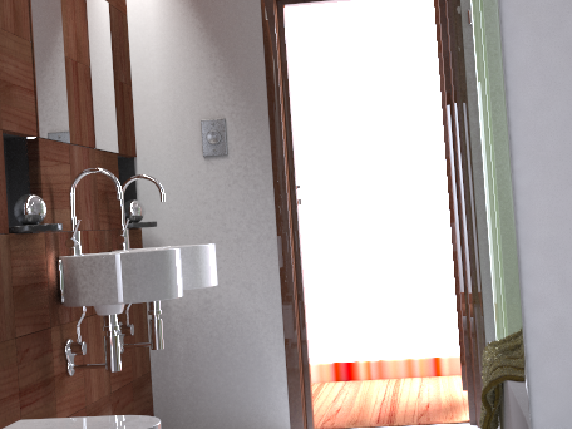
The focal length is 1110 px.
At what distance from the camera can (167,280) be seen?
2382mm

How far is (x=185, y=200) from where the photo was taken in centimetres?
238

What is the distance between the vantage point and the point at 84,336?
2.41 m

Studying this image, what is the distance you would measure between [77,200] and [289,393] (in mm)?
616

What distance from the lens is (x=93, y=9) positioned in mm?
2404

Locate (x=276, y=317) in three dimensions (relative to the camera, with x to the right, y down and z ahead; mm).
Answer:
(-20, 218, 2351)

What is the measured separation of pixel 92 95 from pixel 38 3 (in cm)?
24

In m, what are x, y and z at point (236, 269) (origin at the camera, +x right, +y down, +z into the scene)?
(-0.11, 0.12, 2.36)

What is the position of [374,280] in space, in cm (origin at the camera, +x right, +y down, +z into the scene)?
(18, 14, 233)

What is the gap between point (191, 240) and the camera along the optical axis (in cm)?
238

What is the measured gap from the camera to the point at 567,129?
90.4 inches

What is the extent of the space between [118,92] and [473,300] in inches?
34.4

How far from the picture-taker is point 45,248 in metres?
2.42

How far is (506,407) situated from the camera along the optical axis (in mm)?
2292

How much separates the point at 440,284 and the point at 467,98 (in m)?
0.39

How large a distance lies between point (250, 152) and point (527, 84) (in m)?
0.60

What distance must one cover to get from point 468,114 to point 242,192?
0.50m

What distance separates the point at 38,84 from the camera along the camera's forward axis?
2.42 metres
